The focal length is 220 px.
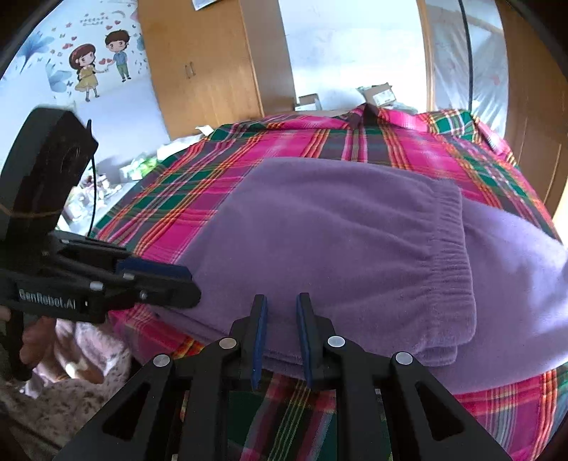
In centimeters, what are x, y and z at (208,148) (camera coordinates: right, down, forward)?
(-17.6, -22.6, 46.3)

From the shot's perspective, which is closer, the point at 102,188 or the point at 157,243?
the point at 157,243

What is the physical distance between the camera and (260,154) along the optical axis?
1.248 ft

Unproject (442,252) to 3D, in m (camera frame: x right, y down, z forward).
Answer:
(0.120, 0.006, 0.132)

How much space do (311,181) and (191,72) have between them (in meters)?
1.312

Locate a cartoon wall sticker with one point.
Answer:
(103, 60)

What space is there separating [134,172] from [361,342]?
1117 mm

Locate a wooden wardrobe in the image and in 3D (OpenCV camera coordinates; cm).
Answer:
(212, 64), at (-39.0, -99.5, 86.1)

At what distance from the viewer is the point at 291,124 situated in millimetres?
460

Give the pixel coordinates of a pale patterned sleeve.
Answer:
[96, 354]

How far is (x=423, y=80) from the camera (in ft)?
2.955

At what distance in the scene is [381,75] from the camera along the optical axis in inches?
40.12

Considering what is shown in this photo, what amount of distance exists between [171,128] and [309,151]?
4.714 feet

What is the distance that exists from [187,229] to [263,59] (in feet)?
3.993

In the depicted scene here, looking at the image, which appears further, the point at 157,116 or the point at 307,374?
the point at 157,116

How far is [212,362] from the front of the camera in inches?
2.55

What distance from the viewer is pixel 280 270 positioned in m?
0.156

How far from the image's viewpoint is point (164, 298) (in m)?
0.124

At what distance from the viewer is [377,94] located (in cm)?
104.0

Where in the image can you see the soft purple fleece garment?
(340, 249)

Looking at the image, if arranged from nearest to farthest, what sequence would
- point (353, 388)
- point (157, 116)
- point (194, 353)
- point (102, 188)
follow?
point (353, 388) → point (194, 353) → point (102, 188) → point (157, 116)
